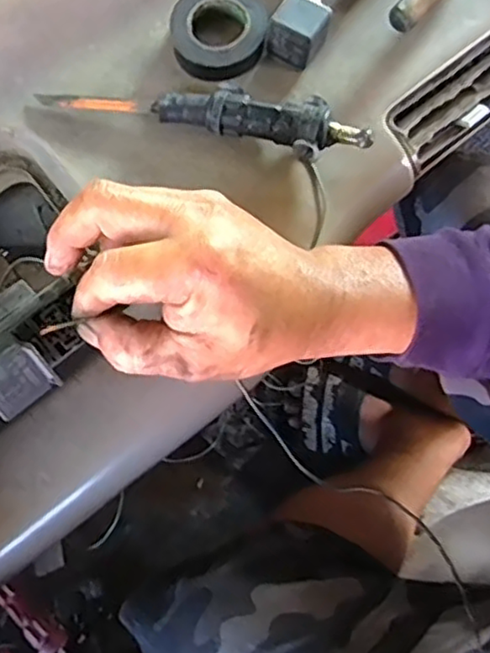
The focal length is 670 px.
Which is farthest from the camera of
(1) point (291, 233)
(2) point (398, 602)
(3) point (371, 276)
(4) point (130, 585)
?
(4) point (130, 585)

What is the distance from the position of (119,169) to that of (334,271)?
147 mm

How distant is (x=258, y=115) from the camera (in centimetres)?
37.8

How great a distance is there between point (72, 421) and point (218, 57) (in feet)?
0.755

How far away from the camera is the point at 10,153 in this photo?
16.26 inches

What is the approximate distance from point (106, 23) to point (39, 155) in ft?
0.311

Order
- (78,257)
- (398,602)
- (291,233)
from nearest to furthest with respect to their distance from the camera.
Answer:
1. (78,257)
2. (291,233)
3. (398,602)

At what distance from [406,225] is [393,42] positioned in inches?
5.87

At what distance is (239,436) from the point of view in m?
0.919

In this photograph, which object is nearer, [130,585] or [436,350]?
[436,350]

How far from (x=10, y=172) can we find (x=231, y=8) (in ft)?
0.565

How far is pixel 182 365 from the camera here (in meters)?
0.317

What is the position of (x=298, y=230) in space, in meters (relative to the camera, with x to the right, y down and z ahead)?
(0.031, -0.056, 0.390)

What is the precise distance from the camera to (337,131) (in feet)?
1.230

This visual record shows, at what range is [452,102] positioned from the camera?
0.423m

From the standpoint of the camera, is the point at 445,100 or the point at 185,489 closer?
the point at 445,100

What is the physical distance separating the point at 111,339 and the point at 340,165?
179 mm

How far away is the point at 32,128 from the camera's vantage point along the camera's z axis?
0.399 m

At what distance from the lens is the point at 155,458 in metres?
0.386

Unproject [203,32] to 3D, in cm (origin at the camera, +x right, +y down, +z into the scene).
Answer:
(-2.6, -18.4, 40.7)

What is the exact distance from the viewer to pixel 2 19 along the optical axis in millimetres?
388

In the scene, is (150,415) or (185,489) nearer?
(150,415)

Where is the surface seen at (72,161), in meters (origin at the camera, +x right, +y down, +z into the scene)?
(-0.105, -0.101, 0.397)
